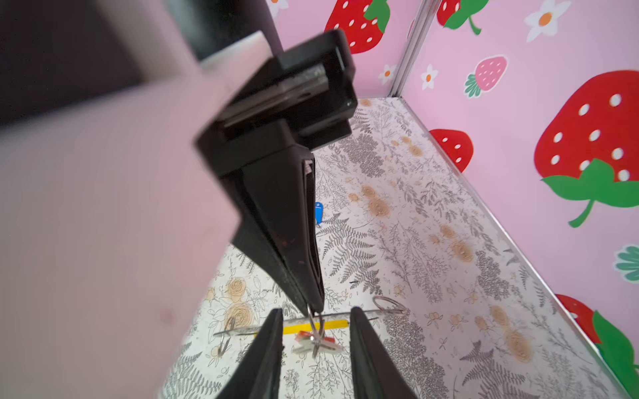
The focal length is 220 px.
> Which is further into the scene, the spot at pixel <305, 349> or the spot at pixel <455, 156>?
the spot at pixel <455, 156>
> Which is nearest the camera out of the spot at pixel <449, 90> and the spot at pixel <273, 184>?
the spot at pixel <273, 184>
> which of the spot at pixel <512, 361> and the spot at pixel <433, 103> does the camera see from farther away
the spot at pixel <433, 103>
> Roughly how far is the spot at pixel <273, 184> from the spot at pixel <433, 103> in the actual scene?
0.703 metres
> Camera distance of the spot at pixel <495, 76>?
0.480 metres
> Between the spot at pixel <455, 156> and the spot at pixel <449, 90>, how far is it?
0.162 metres
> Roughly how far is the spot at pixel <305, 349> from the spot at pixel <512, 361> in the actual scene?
0.309 metres
